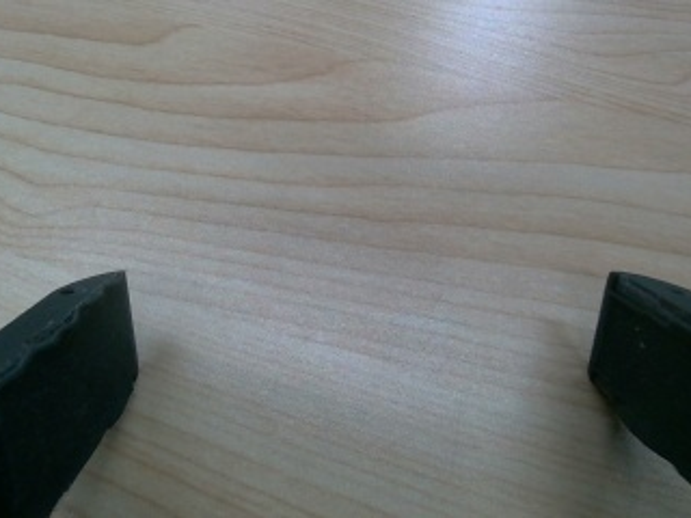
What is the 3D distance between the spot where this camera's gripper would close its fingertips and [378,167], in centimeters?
3.4

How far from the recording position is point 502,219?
11.7cm

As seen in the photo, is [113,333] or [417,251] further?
[417,251]

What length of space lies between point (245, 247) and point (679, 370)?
0.085 meters

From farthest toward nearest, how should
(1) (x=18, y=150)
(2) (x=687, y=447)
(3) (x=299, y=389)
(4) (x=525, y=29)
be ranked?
(4) (x=525, y=29) > (1) (x=18, y=150) > (3) (x=299, y=389) > (2) (x=687, y=447)

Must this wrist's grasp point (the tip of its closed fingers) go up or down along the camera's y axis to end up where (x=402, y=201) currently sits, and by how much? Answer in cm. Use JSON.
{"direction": "up", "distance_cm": 2.3}

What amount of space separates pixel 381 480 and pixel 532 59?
12.5cm

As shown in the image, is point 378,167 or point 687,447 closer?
point 687,447

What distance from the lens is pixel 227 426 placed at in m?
0.092

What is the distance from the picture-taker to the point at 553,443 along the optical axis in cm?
9.4

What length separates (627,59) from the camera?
14.5cm

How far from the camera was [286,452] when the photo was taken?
9.1 centimetres

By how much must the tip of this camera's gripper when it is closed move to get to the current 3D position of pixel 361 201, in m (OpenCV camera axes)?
(0.001, -0.023, 0.005)

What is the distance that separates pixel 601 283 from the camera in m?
0.110

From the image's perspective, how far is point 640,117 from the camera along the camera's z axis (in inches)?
5.28

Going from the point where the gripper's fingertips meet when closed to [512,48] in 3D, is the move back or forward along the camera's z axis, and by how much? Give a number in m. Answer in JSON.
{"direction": "forward", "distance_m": 0.032}

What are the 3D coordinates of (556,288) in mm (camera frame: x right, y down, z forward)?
(48, 7, 109)

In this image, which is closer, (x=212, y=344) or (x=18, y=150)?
(x=212, y=344)

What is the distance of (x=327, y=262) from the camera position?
4.31 inches

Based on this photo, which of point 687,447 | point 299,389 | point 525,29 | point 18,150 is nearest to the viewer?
point 687,447

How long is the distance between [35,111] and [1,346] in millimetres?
95

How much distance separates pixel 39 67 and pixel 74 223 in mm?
58

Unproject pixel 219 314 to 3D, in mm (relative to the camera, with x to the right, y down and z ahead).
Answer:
(-28, 12, 103)

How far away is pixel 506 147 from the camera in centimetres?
12.7

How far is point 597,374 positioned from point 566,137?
67 mm

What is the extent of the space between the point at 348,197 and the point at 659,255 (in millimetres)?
75

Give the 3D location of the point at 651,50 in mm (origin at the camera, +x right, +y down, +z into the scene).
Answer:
(93, -63, 147)
